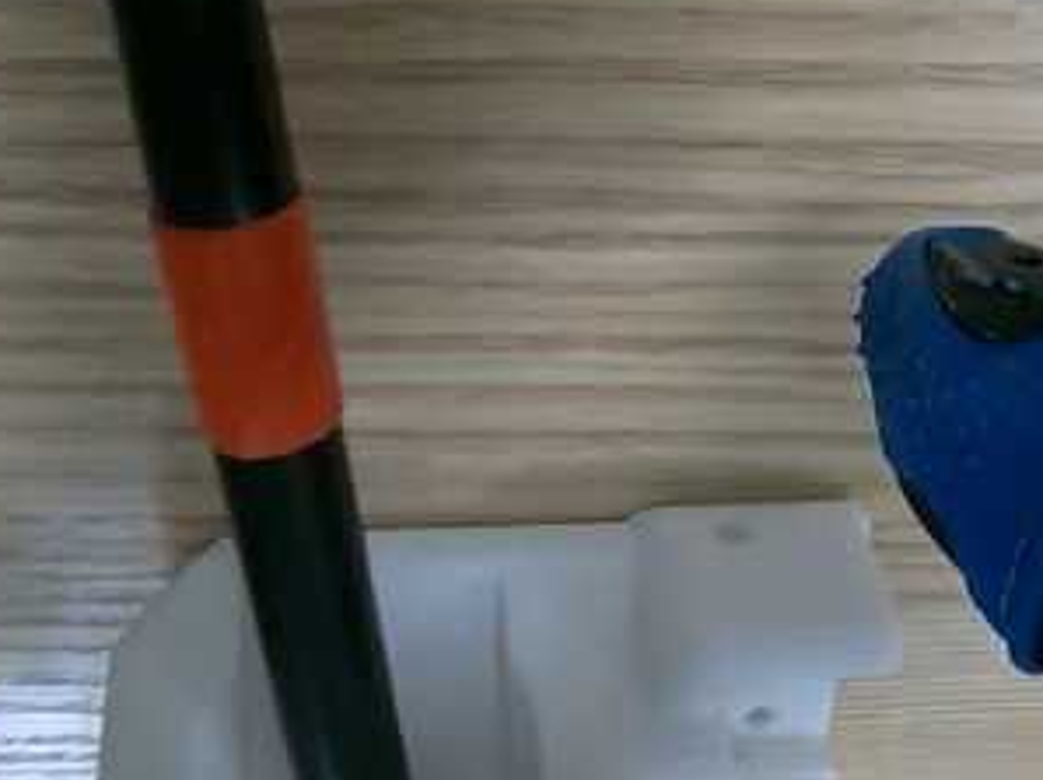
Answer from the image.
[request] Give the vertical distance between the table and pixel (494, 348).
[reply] About 0 mm
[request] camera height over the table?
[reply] About 119 mm
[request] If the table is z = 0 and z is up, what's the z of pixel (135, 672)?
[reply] About 16 mm
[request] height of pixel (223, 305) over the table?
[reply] About 28 mm
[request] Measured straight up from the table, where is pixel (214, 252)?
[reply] About 28 mm
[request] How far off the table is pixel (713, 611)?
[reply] About 17 mm
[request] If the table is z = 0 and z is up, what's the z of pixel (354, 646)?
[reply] About 31 mm
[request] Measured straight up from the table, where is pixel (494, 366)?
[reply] About 0 mm
